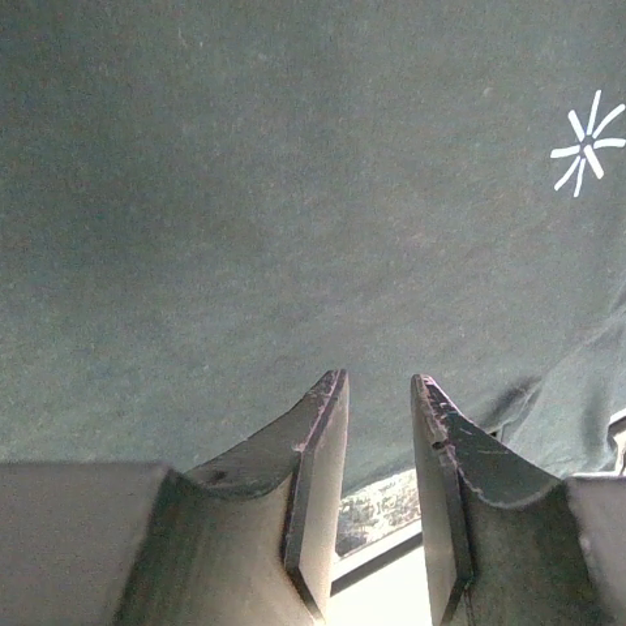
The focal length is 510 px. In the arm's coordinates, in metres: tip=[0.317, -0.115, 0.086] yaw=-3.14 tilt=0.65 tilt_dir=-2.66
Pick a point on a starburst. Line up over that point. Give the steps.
Starburst: at (588, 142)
Spot straight below the gripper: (275, 278)
Gap right in the picture: about 0.174 m
Gap up in the picture: about 0.032 m
Picture right, in the arm's axes = (cos(yaw), sin(yaw)) = (cos(-3.14), sin(-3.14)) = (-1.000, -0.002)
Picture up, in the arm's axes = (-sin(yaw), cos(yaw)) = (0.002, -1.000)
Move = gap right * picture right + gap up * picture up = 0.174 * (-1.000, -0.002) + 0.032 * (0.002, -1.000) = (-0.174, -0.032) m
New position = tip + move = (0.317, -0.115) + (-0.174, -0.032) = (0.143, -0.147) m
Length of the move = sqrt((-0.174)^2 + (-0.032)^2) = 0.177 m
Lined up to begin with (within 0.02 m)? 0.177 >= 0.02, so no
